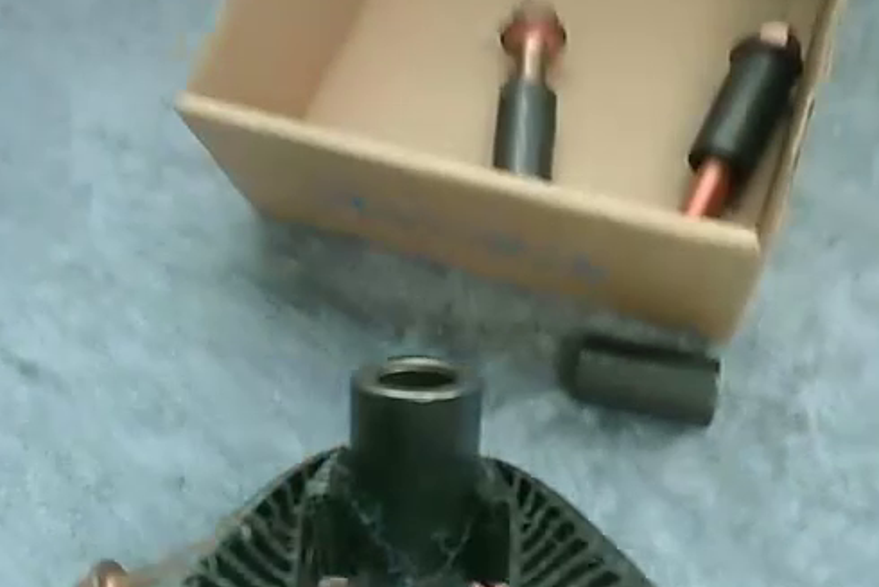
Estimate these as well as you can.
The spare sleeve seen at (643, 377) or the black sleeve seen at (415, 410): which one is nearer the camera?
The black sleeve
